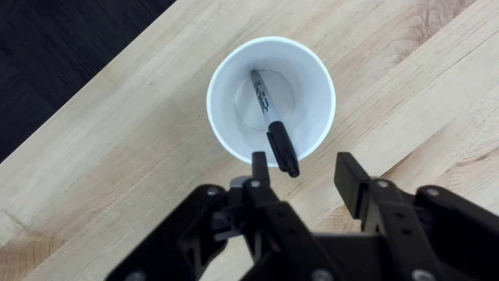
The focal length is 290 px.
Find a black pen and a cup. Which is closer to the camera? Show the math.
Black pen: pixel (281, 144), depth ≈ 19.7 cm
Cup: pixel (291, 69), depth ≈ 25.2 cm
Compare the depths: 19.7 < 25.2
Closer to the camera: black pen
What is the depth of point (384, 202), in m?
0.106
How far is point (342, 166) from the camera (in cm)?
15.8
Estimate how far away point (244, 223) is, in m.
0.120
